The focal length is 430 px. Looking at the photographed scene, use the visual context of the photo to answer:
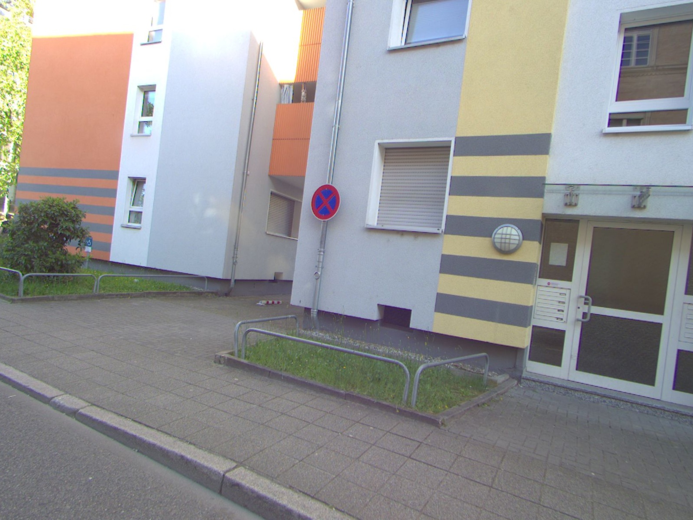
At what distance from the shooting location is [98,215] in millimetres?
13781

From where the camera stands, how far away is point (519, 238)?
19.2 ft

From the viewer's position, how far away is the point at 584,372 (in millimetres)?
5802

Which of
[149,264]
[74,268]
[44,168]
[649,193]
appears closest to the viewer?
[649,193]

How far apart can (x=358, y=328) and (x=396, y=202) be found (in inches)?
82.6

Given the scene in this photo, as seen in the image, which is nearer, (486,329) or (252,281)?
(486,329)

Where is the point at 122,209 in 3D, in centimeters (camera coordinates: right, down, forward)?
(-714, -155, 1336)

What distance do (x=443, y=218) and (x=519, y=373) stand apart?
2.41 meters

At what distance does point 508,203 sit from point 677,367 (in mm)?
2772

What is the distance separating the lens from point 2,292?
26.4 feet

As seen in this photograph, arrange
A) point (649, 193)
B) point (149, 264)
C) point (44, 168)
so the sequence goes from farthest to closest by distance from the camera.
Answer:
point (44, 168) → point (149, 264) → point (649, 193)

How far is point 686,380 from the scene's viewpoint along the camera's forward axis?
211 inches

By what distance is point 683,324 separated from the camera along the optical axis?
17.7 ft

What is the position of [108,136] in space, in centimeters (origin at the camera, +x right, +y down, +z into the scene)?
(-781, -388, 1378)

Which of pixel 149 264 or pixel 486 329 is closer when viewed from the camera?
pixel 486 329

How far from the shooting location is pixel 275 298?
44.5ft

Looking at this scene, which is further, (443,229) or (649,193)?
(443,229)

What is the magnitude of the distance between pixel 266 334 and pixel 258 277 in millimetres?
6131

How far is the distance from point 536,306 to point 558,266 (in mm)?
603

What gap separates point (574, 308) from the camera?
5945 mm

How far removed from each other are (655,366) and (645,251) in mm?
2251

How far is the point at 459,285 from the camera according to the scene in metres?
6.26

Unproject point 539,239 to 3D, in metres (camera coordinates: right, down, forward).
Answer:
(2.54, -0.25, 5.77)
